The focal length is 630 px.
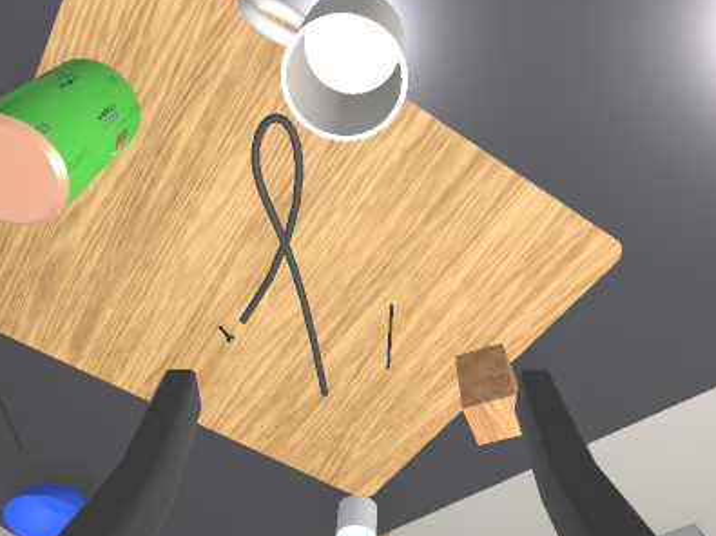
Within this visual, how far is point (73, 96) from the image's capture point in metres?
0.372

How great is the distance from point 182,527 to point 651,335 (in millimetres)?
527

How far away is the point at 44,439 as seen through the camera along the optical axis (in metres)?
0.631

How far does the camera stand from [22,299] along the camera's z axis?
539mm

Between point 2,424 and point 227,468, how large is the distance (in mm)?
219

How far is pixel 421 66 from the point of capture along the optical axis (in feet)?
1.370

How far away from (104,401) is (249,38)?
0.374 metres

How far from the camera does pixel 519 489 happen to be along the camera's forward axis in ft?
5.592

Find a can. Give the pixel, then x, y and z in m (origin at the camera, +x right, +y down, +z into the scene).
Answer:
(42, 142), at (-0.166, -0.066, 0.331)

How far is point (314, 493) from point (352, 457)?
0.070 metres

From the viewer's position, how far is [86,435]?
0.625 m

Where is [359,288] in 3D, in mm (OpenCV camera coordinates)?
(2, 17, 515)

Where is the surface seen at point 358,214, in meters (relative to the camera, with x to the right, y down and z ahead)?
(0.000, -0.041, 0.479)

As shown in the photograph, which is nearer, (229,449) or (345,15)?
(345,15)

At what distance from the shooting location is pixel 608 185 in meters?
0.456

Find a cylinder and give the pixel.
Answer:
(356, 522)

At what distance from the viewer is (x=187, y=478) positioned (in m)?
0.653

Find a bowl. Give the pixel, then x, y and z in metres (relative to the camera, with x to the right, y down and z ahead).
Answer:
(42,513), at (-0.341, 0.266, 0.683)

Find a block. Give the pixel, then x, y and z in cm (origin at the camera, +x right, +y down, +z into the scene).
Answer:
[488,393], at (10.3, 9.9, 49.5)

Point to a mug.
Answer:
(338, 60)
